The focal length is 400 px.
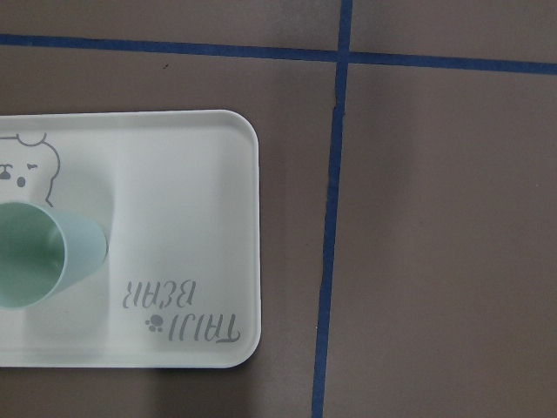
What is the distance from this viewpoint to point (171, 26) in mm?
366

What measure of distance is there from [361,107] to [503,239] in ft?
0.552

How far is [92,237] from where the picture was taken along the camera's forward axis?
334mm

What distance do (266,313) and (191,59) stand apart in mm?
236

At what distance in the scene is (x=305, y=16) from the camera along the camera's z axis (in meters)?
0.362

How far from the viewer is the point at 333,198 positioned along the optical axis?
1.162 ft

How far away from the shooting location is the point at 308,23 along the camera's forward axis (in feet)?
1.185

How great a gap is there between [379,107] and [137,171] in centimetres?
22.2

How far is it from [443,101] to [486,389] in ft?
0.829

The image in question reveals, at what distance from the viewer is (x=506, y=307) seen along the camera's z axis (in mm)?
347

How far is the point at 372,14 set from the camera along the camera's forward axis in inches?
14.15

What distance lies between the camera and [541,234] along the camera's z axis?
34.8cm

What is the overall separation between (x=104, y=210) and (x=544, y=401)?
0.418 metres

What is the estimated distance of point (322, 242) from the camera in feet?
1.159

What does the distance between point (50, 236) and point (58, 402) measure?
14.9 centimetres

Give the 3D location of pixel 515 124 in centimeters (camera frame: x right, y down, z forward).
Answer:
(20.7, -7.2, 35.2)

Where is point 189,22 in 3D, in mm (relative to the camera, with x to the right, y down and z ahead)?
(-82, -168, 365)

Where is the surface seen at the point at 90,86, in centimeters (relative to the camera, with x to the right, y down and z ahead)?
(-17.2, -11.0, 36.6)
